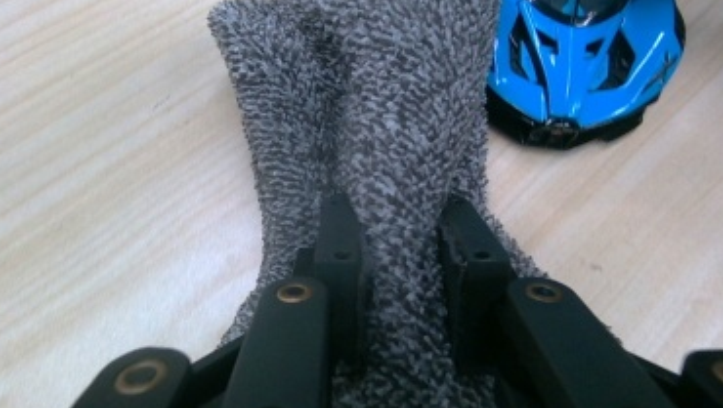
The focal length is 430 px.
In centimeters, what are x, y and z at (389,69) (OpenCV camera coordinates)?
(0.6, -2.7, 8.5)

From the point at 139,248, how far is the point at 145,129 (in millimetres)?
39

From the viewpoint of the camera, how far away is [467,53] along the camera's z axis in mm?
88

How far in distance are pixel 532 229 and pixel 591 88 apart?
0.046 metres

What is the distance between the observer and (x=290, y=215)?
9.5cm

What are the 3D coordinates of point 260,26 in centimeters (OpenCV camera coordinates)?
(-2.3, -4.0, 9.4)

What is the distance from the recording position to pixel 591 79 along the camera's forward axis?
0.423 ft

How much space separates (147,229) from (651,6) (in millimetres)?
168

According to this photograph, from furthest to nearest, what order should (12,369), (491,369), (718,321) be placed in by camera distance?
1. (718,321)
2. (12,369)
3. (491,369)

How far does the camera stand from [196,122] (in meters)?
0.136

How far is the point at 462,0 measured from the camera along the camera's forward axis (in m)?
0.087

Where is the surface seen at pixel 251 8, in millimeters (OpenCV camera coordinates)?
(-26, -45, 97)

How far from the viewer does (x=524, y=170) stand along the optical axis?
0.142 meters

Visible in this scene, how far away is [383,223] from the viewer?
0.260 feet

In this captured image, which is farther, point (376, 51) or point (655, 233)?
point (655, 233)

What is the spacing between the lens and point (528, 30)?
0.129m

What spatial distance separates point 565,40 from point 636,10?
2.4cm

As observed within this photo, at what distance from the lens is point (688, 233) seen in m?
0.142

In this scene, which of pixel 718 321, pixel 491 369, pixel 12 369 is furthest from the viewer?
pixel 718 321

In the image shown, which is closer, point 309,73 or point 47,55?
point 309,73

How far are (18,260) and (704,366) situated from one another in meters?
0.158

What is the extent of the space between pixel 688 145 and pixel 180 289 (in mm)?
176
